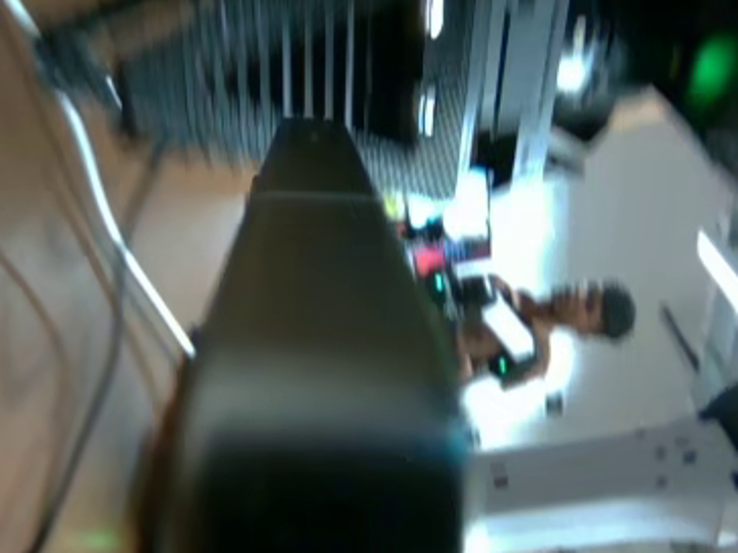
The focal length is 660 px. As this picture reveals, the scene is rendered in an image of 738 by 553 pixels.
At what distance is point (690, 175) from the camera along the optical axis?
146.96 inches

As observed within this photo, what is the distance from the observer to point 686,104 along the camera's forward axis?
22.1cm

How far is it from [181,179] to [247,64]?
20.09 inches

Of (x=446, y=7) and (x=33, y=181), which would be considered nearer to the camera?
(x=446, y=7)

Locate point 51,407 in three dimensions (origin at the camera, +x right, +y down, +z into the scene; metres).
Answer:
(-0.174, 0.072, 0.341)

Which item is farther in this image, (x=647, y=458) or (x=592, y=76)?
(x=647, y=458)

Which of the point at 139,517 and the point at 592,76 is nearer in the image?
the point at 592,76

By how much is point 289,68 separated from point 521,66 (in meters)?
0.05

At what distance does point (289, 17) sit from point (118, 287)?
1.160 feet

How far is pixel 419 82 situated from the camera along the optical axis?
0.474ft

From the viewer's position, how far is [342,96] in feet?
0.48

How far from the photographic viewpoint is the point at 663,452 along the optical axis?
1.288ft

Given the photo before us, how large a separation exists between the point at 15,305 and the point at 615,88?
11.37 inches

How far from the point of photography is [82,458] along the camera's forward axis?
360 millimetres

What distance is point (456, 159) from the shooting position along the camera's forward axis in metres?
0.15

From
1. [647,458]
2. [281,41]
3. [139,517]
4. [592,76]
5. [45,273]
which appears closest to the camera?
[281,41]

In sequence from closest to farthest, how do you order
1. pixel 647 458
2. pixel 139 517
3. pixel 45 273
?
pixel 45 273
pixel 647 458
pixel 139 517

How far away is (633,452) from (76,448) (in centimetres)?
32.0

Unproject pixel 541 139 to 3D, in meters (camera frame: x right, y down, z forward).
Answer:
(0.039, -0.032, 0.160)

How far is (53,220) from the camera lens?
14.70 inches

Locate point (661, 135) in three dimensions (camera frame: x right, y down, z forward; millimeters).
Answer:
(1505, -733, 3669)

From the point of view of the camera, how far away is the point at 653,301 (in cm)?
405.1

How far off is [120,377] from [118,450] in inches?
1.94
